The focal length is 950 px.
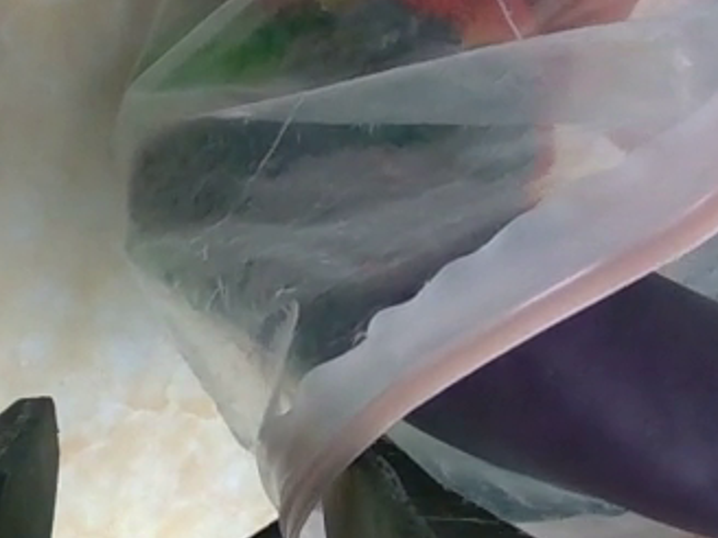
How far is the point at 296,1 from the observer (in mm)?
233

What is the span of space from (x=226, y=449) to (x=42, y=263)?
0.105 meters

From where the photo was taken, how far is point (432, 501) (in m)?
0.104

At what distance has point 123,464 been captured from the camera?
29.2 centimetres

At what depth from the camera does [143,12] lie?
290mm

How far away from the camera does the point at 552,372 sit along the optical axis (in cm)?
14.6

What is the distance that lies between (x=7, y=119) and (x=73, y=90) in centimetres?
2.5

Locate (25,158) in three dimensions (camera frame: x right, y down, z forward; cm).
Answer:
(-9.4, -3.1, 25.6)

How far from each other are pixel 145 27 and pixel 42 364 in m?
0.109

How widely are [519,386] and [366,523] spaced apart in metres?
0.044

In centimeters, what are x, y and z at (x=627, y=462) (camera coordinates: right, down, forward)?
(4.0, 2.9, 15.2)

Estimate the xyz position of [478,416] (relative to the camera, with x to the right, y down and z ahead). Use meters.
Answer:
(0.017, 0.022, 0.146)

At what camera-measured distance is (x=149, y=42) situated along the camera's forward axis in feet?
0.948

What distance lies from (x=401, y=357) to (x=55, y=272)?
168 mm

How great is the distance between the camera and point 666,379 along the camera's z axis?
6.00 inches

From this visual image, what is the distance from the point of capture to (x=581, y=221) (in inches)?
5.15

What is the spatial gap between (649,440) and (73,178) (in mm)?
182

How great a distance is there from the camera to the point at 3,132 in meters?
0.250
